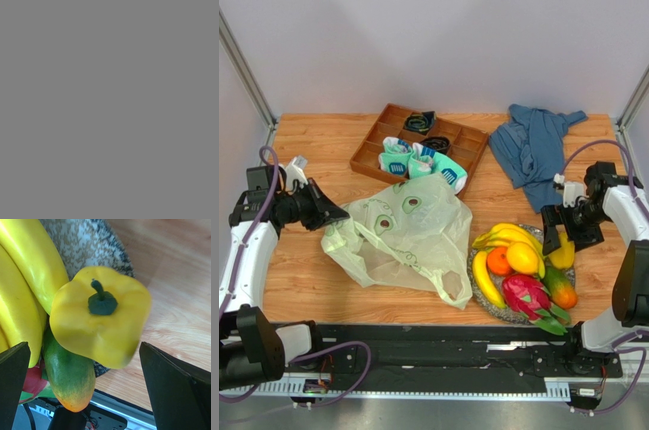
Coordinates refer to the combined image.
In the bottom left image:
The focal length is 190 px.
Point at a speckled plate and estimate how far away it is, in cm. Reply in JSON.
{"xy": [93, 245], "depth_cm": 16.1}
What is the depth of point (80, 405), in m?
0.17
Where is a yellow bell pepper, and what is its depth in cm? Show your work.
Location: (100, 318)
Edge pixels: (55, 294), (141, 332)
Size in the image = sqrt((141 - 55)^2 + (332 - 294)^2) = 94 px
Real size ≈ 6.3 cm
Distance = focal length * real size / size in the image = 190 * 6.3 / 94 = 12.7 cm
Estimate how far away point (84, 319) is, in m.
0.12
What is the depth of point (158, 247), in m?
0.16
